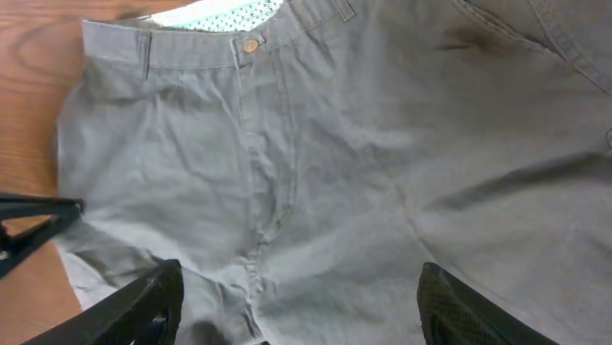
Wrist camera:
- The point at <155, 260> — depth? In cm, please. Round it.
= 31
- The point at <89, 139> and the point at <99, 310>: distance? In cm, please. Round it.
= 36
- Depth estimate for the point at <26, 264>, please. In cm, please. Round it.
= 37
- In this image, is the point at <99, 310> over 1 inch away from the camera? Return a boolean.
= True
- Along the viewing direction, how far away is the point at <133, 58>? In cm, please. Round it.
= 35
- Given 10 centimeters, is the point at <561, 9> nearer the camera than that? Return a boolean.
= False
